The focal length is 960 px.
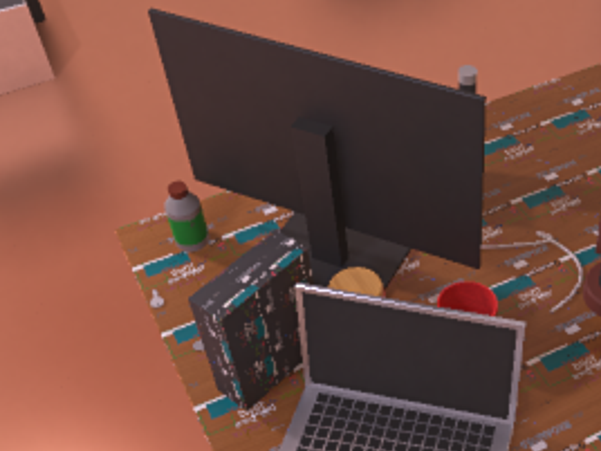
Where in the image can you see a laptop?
[398, 420]

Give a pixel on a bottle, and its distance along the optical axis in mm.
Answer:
(187, 218), 1598 mm

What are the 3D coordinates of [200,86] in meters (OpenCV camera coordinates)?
(-0.144, -0.204, 1.491)

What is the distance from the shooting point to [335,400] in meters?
1.377

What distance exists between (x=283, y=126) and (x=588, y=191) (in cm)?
56.4

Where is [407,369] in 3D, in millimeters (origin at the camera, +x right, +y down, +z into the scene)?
(146, 198, 1314)

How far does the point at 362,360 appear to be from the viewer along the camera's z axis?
1.334m

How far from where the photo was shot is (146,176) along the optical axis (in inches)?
116.23

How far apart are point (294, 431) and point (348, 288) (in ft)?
0.715

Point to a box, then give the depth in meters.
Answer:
[254,319], 1.311 meters

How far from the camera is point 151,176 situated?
2.950 m

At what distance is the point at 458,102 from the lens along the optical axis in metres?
1.246

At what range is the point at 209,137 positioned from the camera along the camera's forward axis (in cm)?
156.3

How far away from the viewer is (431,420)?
133.0 cm

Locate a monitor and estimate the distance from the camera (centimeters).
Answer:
(330,146), 140.9 centimeters

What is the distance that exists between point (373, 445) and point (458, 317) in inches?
9.10

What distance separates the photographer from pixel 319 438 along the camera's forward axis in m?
1.335

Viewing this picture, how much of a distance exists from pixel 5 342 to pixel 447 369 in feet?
5.164
